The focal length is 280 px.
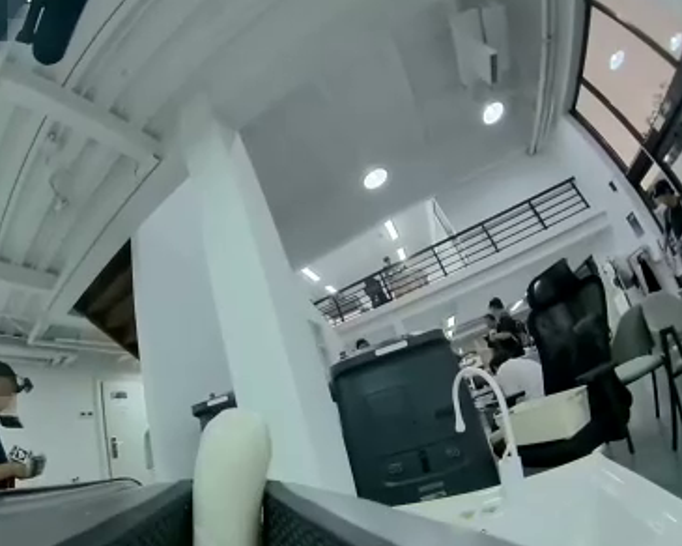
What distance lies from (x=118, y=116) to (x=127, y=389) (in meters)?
3.808

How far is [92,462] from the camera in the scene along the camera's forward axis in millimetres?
2119

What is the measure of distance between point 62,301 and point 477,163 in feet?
24.295

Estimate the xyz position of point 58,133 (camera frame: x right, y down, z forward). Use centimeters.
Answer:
(-147.5, -93.8, 107.2)

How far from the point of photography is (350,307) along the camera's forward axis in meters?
6.517

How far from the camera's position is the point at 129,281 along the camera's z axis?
2.069 m

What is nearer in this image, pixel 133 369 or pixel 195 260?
pixel 195 260

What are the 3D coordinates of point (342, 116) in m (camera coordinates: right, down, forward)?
(0.139, -2.465, 4.534)

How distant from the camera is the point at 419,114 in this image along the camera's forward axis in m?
4.931

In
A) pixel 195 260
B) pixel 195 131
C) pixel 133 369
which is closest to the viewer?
pixel 195 131

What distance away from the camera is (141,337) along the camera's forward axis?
1.293 meters

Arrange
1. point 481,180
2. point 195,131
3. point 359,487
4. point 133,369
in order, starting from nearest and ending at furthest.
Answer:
point 359,487 < point 195,131 < point 133,369 < point 481,180

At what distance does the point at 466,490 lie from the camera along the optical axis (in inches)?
34.67

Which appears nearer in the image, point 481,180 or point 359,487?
point 359,487

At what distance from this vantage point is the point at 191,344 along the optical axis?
4.293ft

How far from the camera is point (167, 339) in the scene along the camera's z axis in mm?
1306

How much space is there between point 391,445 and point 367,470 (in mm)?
136

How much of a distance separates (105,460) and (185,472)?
3.052 metres

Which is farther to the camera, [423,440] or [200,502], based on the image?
[423,440]

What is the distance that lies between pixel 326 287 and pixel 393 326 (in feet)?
6.549

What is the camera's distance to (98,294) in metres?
2.011

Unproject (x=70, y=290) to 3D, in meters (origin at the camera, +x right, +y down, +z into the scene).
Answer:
(-2.293, 0.022, 1.721)

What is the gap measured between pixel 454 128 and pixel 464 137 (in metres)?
0.342
